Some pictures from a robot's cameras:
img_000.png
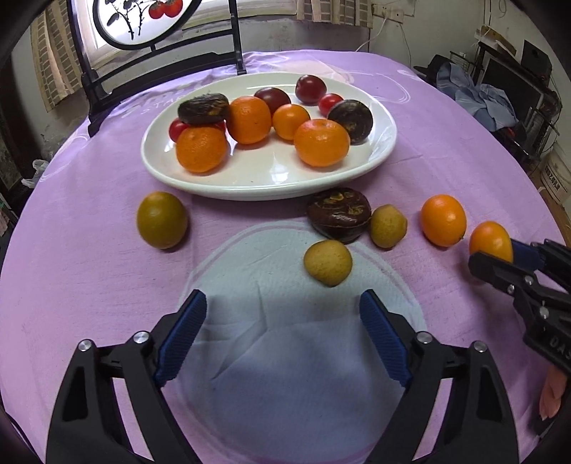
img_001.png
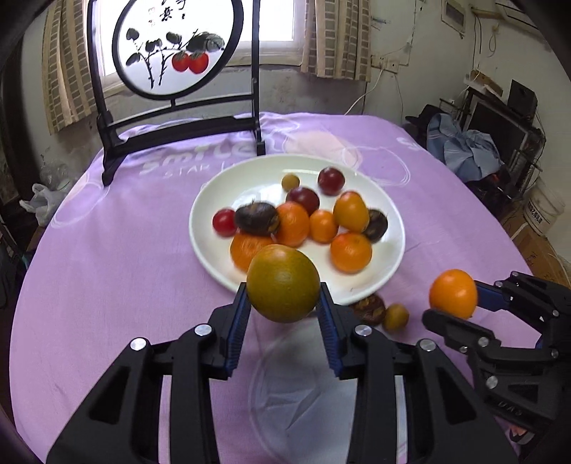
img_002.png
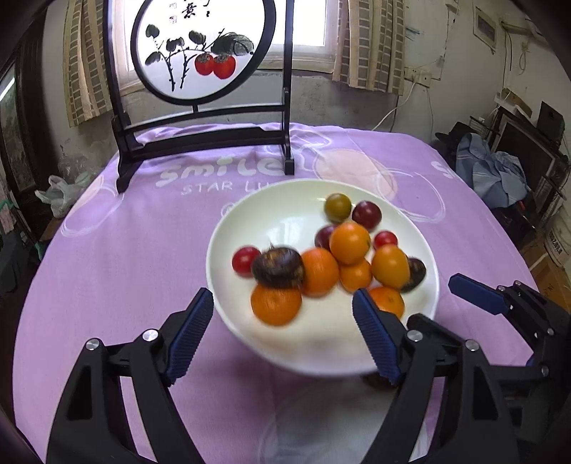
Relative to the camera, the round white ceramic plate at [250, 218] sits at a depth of 269 mm.
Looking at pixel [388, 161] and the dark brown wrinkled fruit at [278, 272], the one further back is pixel [388, 161].
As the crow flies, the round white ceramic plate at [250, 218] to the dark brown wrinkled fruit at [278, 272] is 121 mm.
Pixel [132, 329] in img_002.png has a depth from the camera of 179 mm.
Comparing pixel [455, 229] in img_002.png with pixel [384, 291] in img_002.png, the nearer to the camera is pixel [384, 291] in img_002.png.
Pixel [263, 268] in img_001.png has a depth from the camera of 102 mm.
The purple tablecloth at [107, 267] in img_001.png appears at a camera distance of 214 mm.
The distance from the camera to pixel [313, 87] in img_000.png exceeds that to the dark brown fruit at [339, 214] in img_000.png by 90 mm.
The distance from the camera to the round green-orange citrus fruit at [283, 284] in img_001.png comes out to 97 mm.
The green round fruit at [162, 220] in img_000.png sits 125 mm from the camera.
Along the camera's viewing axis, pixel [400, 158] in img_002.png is 423 mm out.
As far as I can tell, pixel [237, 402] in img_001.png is 140 mm from the camera.
